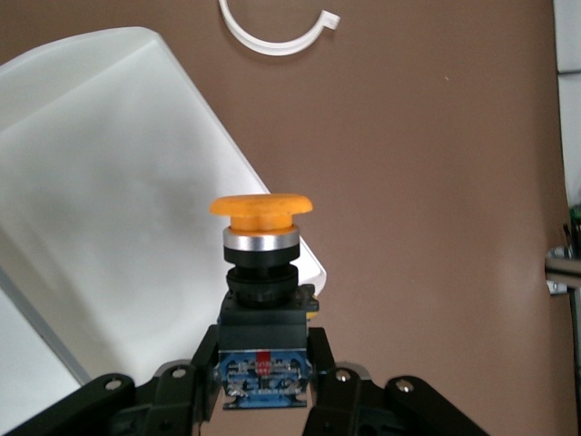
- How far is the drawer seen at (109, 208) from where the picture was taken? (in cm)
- 29 centimetres
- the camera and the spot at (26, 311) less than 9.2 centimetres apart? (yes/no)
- no
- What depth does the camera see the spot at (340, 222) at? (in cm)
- 53 centimetres
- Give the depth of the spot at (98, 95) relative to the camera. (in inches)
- 11 inches
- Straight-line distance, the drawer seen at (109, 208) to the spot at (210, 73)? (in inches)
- 12 inches
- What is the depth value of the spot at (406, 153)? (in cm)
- 55 centimetres
